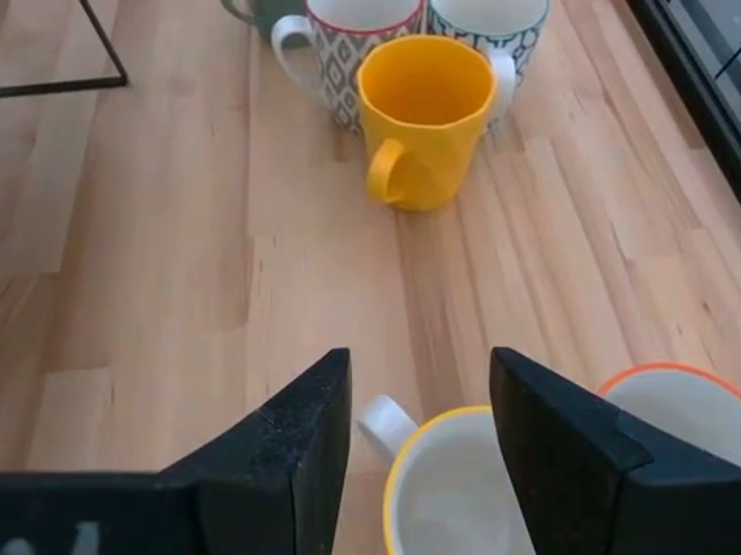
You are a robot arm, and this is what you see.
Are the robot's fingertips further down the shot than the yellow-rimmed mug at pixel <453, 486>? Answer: no
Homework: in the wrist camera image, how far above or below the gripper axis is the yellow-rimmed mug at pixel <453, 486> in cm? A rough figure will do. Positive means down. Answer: 11
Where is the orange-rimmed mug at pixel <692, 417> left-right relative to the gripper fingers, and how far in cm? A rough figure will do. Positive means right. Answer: 13
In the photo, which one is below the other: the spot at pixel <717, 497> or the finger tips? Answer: the spot at pixel <717, 497>
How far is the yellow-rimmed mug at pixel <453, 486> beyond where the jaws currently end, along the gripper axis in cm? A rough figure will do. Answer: 8
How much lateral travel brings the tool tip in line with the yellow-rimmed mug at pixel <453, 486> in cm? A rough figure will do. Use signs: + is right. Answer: 2
